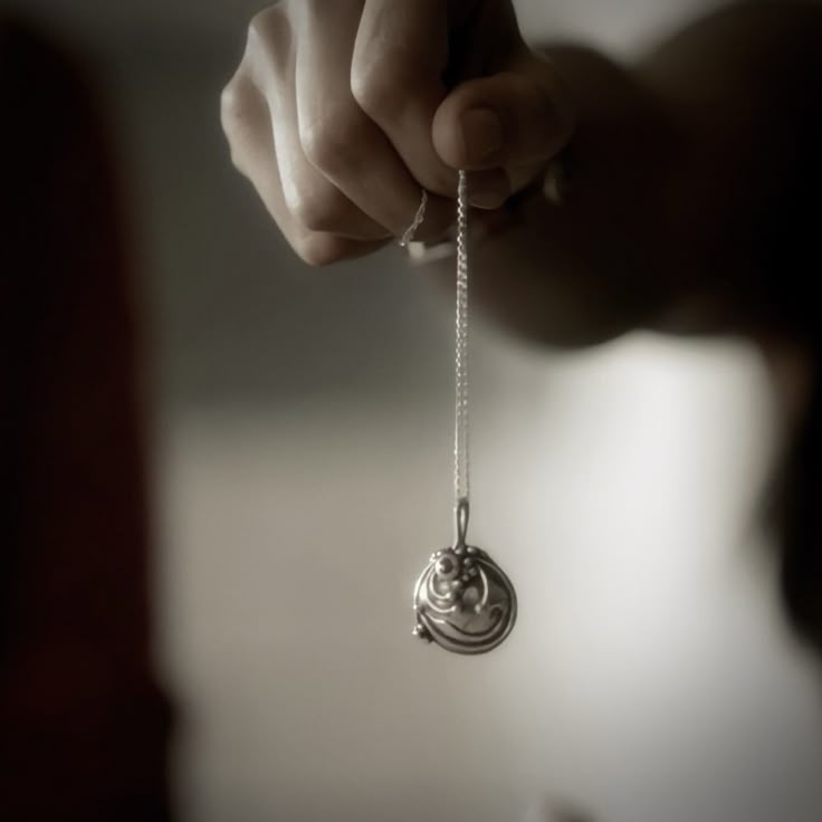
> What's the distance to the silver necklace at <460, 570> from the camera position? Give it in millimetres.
330 millimetres
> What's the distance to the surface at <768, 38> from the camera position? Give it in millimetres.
397 millimetres
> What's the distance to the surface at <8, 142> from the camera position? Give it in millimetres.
448 millimetres
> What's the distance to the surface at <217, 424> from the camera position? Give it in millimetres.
450 millimetres
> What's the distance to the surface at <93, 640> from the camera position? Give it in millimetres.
451 millimetres
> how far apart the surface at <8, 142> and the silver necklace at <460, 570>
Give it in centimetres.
21.4 centimetres
